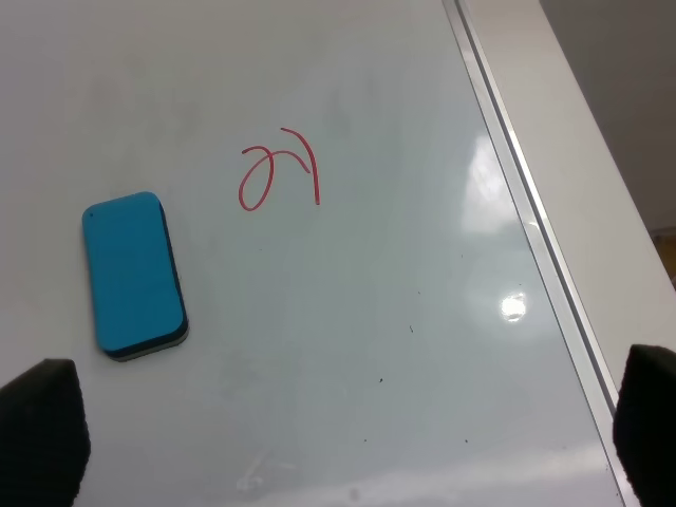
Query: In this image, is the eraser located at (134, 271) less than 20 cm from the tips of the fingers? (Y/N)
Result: N.
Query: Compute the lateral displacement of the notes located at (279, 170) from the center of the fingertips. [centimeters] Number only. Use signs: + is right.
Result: -4.4
